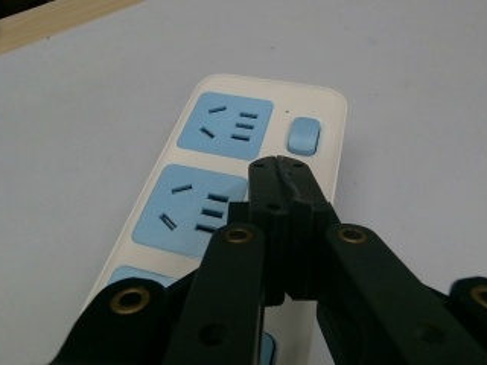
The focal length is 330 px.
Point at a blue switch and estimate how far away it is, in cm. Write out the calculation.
Location: (303, 136)
Opposite edges: (290, 133), (318, 139)
Apparent size = sqrt((318 - 290)^2 + (139 - 133)^2) = 29 px
Actual size ≈ 1.1 cm
Distance from the camera = focal length * actual size / apparent size = 330 * 1.1 / 29 = 12.5 cm
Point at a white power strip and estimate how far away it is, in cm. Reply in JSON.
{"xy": [235, 183], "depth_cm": 12.2}
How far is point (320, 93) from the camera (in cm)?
14.5
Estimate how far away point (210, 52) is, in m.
0.211
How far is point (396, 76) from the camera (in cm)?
18.9
